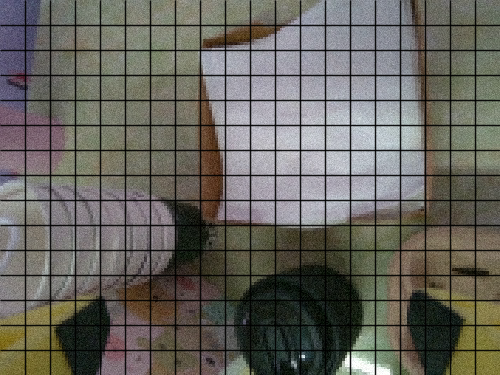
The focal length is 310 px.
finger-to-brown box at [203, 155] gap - 252 millimeters.
